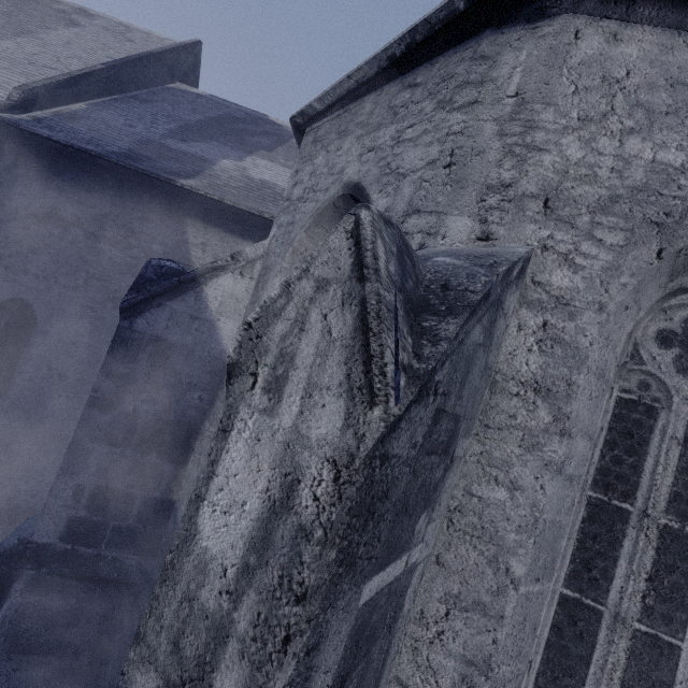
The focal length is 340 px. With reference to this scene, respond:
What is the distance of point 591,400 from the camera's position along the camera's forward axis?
194 centimetres

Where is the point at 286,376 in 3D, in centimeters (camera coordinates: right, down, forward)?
(-17, 10, 102)

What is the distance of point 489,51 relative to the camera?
2.34m

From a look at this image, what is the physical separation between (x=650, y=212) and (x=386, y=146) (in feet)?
6.03

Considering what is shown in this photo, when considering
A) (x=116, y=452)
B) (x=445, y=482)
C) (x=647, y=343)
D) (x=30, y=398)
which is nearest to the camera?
(x=445, y=482)

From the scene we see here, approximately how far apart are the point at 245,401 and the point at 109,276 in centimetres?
728

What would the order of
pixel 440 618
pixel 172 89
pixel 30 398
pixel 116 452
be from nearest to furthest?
pixel 440 618 → pixel 116 452 → pixel 30 398 → pixel 172 89

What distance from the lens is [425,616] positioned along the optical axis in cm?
179

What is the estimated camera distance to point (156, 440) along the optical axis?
355 cm

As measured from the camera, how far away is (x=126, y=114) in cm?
830

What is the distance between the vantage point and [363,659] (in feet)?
4.27

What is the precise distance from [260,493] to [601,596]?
221 cm

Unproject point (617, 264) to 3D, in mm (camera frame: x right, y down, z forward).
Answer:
(1525, -440, 1917)

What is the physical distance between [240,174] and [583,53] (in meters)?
7.00

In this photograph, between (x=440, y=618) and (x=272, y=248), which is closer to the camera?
(x=440, y=618)

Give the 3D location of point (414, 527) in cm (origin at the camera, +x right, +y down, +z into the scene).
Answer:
(29, 75, 142)

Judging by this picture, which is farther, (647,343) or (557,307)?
(647,343)

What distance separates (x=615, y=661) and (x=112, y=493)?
13.5ft

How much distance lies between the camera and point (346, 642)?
1.11m

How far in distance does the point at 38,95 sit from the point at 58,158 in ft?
5.29

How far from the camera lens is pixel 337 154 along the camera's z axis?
10.9 feet

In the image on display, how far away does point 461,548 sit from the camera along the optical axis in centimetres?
182

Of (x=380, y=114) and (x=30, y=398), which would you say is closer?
(x=380, y=114)
